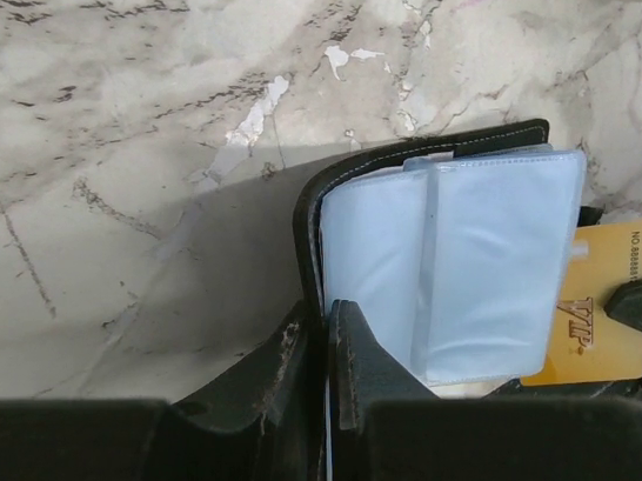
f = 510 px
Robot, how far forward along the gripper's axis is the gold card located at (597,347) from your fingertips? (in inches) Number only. 1.0
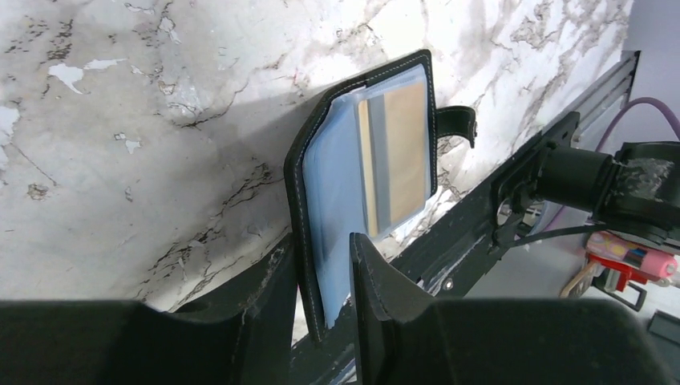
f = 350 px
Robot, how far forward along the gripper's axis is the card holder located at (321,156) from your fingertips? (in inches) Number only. 1.3
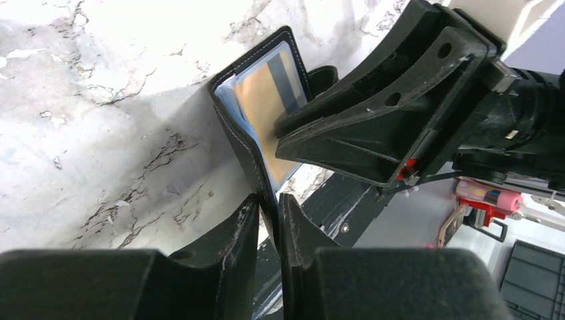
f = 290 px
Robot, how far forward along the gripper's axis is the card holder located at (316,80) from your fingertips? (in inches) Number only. 4.7
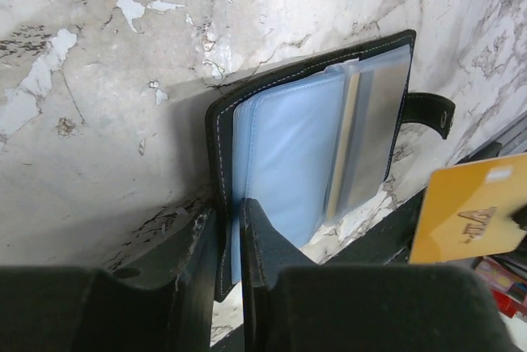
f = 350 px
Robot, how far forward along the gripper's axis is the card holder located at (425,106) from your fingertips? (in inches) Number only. 3.2
